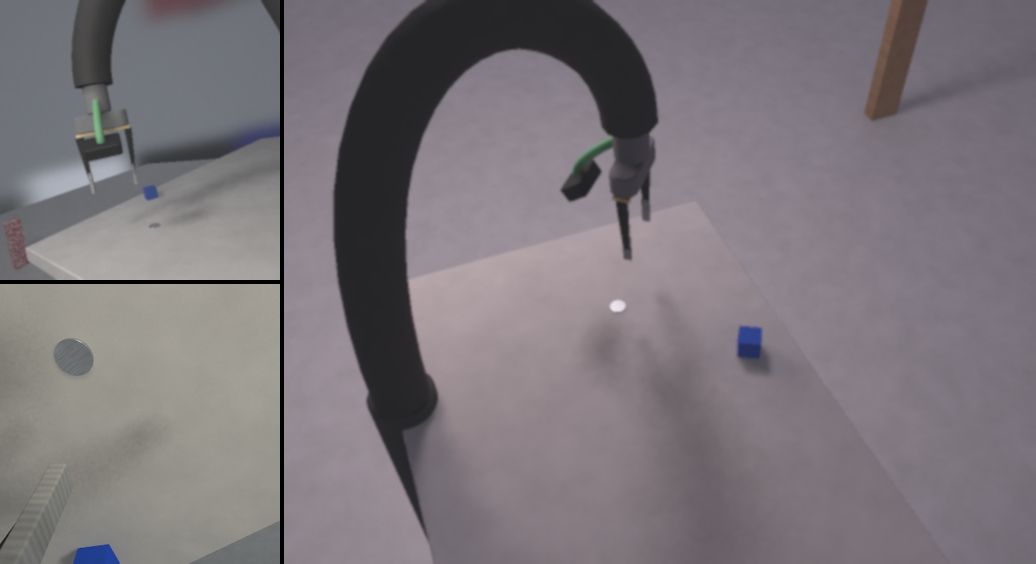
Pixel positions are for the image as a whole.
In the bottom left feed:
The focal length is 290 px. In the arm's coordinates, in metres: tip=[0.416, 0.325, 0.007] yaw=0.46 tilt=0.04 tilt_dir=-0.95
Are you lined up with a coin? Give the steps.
Coin: at (74, 356)
Going straight down, the gripper lands at: (178, 372)
Offset right in the image ≈ -0.061 m
Offset up in the image ≈ 0.011 m
Image right, in the arm's axes = (cos(yaw), sin(yaw)) = (cos(0.46), sin(0.46)) = (0.896, 0.444)
Image up, in the arm's axes = (-sin(yaw), cos(yaw)) = (-0.444, 0.896)
Move = offset right × image right + offset up × image up = -0.061 × (0.896, 0.444) + 0.011 × (-0.444, 0.896) = (-0.060, -0.017) m
New position = tip + move = (0.416, 0.325) + (-0.060, -0.017) = (0.356, 0.308) m
Length of the move = √((-0.060)² + (-0.017)²) = 0.062 m
Lined up (within 0.02 m)? 0.062 ≥ 0.02, so no
